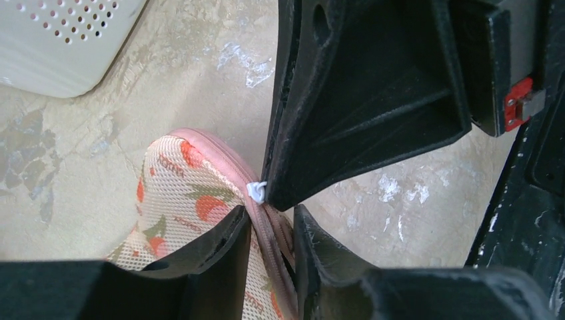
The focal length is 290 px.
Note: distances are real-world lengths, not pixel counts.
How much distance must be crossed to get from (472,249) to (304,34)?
0.26 m

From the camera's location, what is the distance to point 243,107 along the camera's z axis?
27.9 cm

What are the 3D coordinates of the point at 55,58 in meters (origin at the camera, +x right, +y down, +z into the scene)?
(-0.188, -0.085, 0.231)

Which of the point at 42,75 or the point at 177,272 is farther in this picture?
the point at 42,75

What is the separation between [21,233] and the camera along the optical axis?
0.896 ft

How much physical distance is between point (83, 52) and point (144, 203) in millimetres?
157

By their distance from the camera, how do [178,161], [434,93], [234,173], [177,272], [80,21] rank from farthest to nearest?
1. [80,21]
2. [178,161]
3. [234,173]
4. [434,93]
5. [177,272]

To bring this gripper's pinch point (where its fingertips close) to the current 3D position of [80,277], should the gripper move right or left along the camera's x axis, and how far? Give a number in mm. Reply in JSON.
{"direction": "left", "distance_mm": 16}

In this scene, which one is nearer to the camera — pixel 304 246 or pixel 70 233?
pixel 304 246

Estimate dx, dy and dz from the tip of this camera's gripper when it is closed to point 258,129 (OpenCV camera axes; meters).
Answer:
(-0.019, -0.056, 0.127)

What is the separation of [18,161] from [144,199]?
0.19 m

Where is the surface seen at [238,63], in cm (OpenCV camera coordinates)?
(-4.8, -9.9, 28.6)

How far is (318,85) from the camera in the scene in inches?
3.08

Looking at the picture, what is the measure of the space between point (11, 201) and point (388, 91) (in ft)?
1.18

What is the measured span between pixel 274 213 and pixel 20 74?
25.0cm

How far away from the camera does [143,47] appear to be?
294 mm

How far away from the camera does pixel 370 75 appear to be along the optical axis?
3.49 inches

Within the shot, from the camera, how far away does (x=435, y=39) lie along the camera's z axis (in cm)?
7.1

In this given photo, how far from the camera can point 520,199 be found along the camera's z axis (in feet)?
0.82

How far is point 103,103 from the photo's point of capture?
287 mm

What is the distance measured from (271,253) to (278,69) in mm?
76

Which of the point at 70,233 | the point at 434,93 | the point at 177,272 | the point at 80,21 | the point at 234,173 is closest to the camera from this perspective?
the point at 177,272

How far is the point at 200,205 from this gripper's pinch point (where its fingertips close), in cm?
5.0

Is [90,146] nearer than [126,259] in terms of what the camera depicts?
No

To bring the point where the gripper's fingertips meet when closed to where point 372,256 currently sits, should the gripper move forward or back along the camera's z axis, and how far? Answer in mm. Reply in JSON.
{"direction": "forward", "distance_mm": 106}

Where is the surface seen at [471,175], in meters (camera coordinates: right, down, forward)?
(0.169, 0.011, 0.260)

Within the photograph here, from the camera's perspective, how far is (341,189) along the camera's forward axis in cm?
26.3
